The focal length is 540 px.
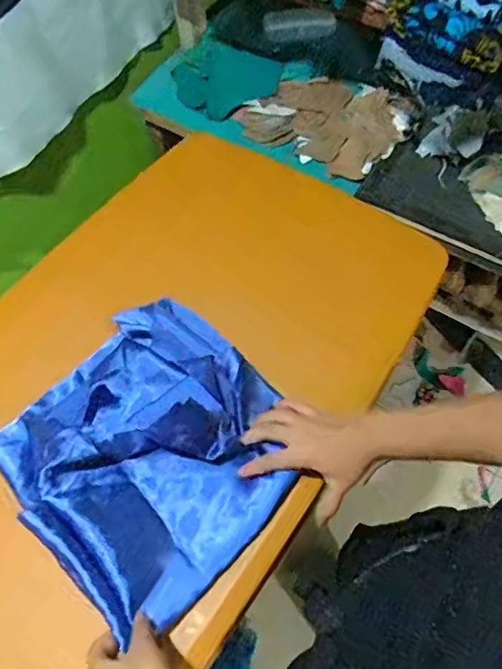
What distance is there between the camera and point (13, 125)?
974 millimetres

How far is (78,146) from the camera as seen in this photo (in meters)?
1.12

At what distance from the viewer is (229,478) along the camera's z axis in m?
0.60

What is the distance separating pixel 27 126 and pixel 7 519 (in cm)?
68.8

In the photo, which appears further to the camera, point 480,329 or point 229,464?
point 480,329

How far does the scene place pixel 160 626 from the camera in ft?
1.71

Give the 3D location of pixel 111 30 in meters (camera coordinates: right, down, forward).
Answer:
(-0.277, -0.605, 1.046)

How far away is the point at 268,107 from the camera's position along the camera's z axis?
101.5 centimetres

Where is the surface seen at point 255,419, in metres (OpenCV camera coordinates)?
(0.005, 0.095, 0.626)

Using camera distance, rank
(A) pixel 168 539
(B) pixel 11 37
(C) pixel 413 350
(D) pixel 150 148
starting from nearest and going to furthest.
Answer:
1. (A) pixel 168 539
2. (B) pixel 11 37
3. (D) pixel 150 148
4. (C) pixel 413 350

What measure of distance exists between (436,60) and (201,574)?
2.250 feet

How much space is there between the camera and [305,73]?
1.07 metres

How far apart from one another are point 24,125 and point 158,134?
0.27 meters

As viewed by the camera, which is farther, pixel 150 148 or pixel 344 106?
pixel 150 148

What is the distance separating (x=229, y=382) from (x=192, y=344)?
0.07 meters

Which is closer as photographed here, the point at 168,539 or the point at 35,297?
the point at 168,539

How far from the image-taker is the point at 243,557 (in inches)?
23.49

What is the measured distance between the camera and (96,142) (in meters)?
1.14

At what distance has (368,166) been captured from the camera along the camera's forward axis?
3.126 ft

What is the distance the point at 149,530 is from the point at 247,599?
12.2cm

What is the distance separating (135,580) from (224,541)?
9.1 centimetres

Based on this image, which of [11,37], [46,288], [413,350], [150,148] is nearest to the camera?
[46,288]

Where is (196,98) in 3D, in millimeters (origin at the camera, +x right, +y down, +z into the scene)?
(-110, -481, 1075)
